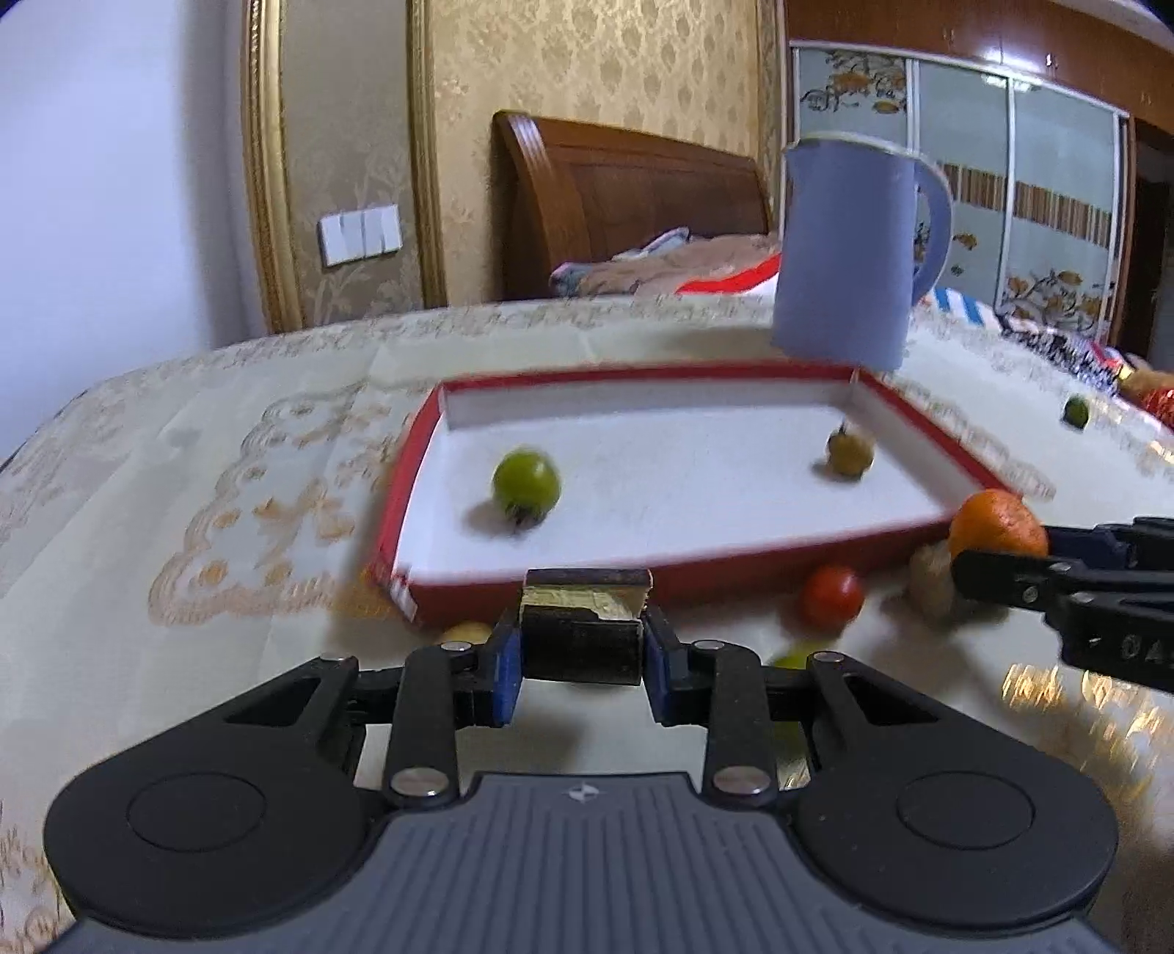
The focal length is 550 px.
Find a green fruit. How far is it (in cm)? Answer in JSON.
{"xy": [525, 481], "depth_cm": 26.5}
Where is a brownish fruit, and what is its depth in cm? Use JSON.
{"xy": [849, 452], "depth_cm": 30.1}
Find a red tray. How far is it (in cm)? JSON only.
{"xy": [408, 470], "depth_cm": 27.5}
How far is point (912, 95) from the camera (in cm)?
230.9
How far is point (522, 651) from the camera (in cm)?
13.3
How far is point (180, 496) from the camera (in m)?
0.303
